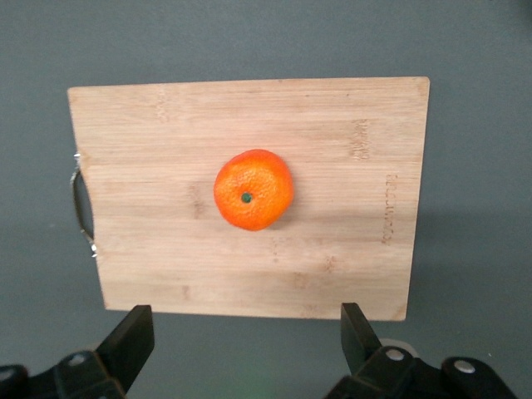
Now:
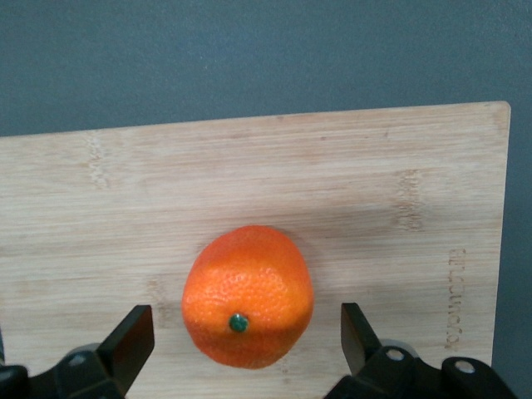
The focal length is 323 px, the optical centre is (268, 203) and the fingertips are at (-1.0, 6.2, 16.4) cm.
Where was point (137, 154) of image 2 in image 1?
[188, 100]
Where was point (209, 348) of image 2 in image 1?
[227, 213]
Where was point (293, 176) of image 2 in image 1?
[287, 120]
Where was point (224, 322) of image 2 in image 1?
[238, 196]
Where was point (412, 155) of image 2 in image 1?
[364, 110]
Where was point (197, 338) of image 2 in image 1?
[221, 207]
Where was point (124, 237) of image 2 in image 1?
[175, 155]
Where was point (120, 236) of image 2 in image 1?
[173, 154]
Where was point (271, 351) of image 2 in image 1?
[264, 216]
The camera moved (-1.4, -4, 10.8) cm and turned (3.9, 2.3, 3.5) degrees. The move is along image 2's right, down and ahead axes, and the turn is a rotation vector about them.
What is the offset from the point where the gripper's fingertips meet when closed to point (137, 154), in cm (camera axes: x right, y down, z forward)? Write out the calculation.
In image 1: (188, 100)
Lens distortion: small
Corrected for the turn = (188, 100) rotated by (-3.9, -2.3, -3.5) degrees = (170, 128)
Disparity in x = 170 − 137 = 33 px
Pixels from centre = 170 − 268 = -98 px
Depth = (focal length × move right − pixels from centre × move ahead) ÷ disparity = (323 × (-1.4) − (-98) × 10.8) ÷ 33 = (-452.2 − (-1058.4)) ÷ 33 = 606.2 ÷ 33 = 18.4 cm
Right of the camera = (x − centre x) × depth ÷ focal length = (137 − 268) × 18.4 ÷ 323 = -7.5 cm
Down from the camera = (y − centre y) × depth ÷ focal length = (154 − 203) × 18.4 ÷ 323 = -2.8 cm
Offset = (right, down, depth) − fingertips = (-7.5, -2.8, 18.4) − (-1.0, 6.2, 16.4) = (-6.5, -9.0, 2.0) cm
Between the fingers? no
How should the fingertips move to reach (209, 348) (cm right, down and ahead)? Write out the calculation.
In image 1: (227, 213)
Lens distortion: small
Corrected for the turn = (227, 213) rotated by (-3.9, -2.3, -3.5) degrees = (215, 238)
Disparity in y = 238 − 348 = -110 px
Pixels from centre = 238 − 203 = 35 px
Depth = (focal length × move down − pixels from centre × move ahead) ÷ disparity = (323 × (-4) − 35 × 10.8) ÷ (-110) = (-1292 − 378) ÷ (-110) = -1670 ÷ (-110) = 15.2 cm
Right of the camera = (x − centre x) × depth ÷ focal length = (209 − 268) × 15.2 ÷ 323 = -2.8 cm
Down from the camera = (y − centre y) × depth ÷ focal length = (348 − 203) × 15.2 ÷ 323 = 6.8 cm
Offset = (right, down, depth) − fingertips = (-2.8, 6.8, 15.2) − (-1.0, 6.2, 16.4) = (-1.8, 0.6, -1.2) cm
Between the fingers? yes
